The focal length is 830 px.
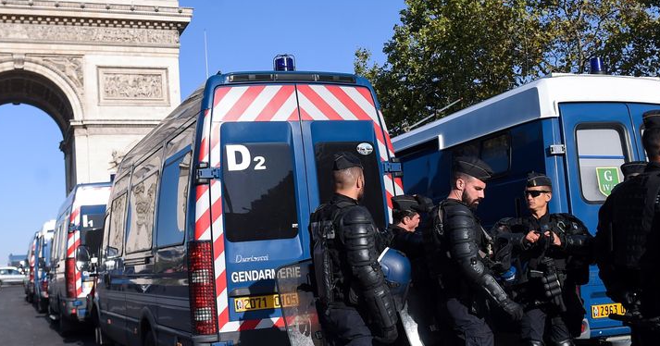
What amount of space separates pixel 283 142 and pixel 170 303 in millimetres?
1651

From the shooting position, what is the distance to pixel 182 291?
6.44m

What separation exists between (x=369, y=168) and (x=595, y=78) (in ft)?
9.26

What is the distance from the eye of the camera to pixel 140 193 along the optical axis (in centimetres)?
827

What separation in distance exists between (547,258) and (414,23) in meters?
23.5

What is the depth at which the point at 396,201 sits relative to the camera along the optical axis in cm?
620

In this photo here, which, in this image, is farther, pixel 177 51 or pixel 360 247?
pixel 177 51

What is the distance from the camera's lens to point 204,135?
6399 mm

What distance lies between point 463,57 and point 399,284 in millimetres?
19621

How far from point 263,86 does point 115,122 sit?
41.0 m

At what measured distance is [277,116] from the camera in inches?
263

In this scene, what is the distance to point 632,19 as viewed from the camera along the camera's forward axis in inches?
859

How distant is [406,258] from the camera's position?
17.5 ft

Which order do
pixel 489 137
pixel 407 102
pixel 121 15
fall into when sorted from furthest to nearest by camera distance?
pixel 121 15, pixel 407 102, pixel 489 137

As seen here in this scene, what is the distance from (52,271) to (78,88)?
29922mm

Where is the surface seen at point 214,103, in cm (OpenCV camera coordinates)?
(-91, -55, 653)

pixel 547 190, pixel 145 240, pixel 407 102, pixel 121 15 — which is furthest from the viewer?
pixel 121 15

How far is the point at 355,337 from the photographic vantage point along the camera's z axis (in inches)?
179

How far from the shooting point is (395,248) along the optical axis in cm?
578

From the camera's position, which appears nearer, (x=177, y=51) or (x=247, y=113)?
(x=247, y=113)

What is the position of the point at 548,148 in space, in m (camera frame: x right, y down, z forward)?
(2.09, -0.23, 7.99)

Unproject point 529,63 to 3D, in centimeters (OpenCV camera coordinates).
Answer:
(539, -297, 2269)
